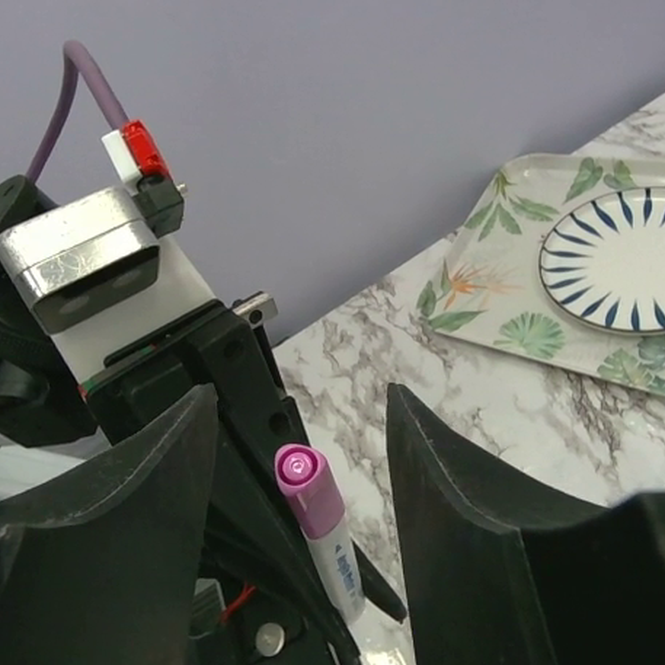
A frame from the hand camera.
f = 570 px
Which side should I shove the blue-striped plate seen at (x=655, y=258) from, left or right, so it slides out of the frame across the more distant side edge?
Right
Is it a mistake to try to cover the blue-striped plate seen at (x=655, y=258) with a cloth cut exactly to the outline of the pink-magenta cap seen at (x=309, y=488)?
Yes
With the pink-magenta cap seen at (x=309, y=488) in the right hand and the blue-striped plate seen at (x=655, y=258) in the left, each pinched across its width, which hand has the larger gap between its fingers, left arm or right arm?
Left arm
